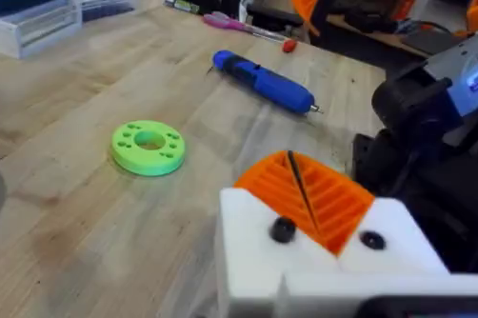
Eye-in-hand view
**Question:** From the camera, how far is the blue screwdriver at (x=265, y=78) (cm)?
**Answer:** About 59.0 cm.

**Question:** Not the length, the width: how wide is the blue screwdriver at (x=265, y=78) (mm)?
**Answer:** About 45 mm.

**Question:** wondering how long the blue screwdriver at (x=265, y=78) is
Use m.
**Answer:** About 0.218 m.

